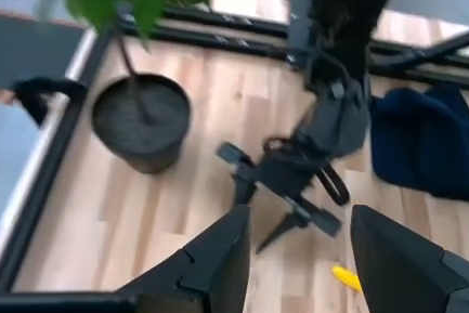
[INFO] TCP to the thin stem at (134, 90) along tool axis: 30.8 centimetres
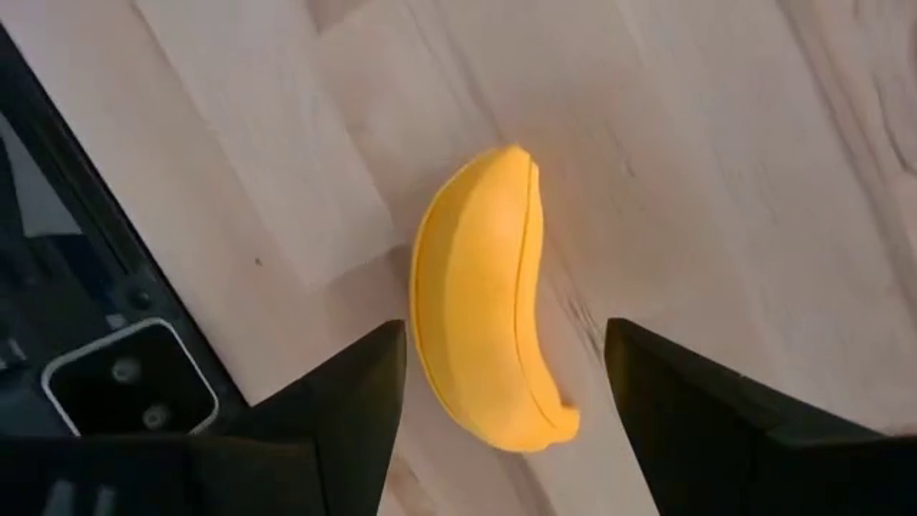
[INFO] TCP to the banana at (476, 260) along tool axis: 1.5 centimetres
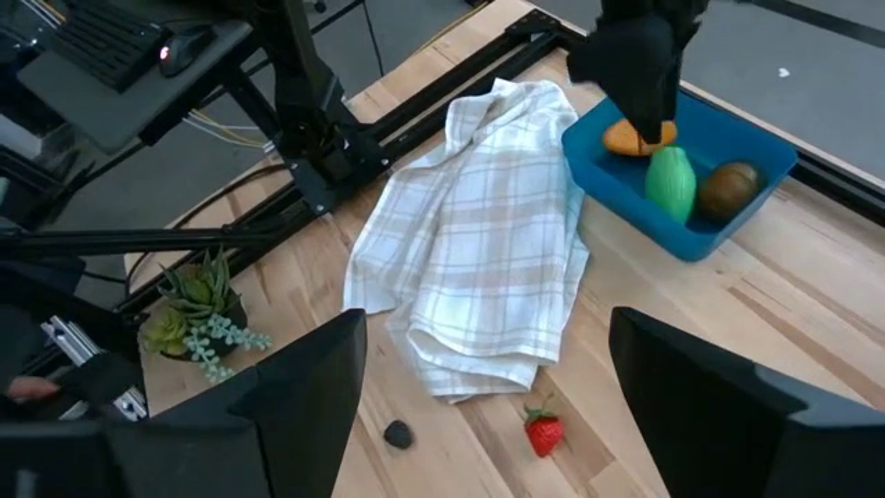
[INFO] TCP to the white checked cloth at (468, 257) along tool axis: 36.3 centimetres
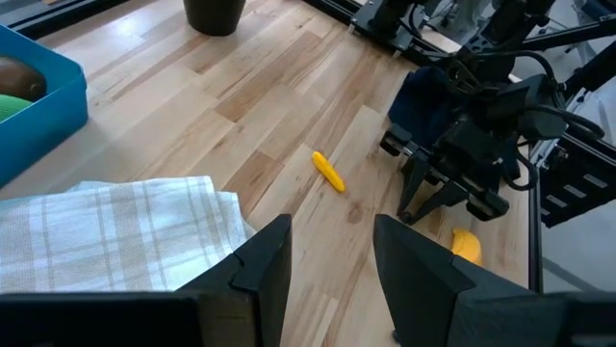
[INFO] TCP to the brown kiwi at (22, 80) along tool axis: 23.9 centimetres
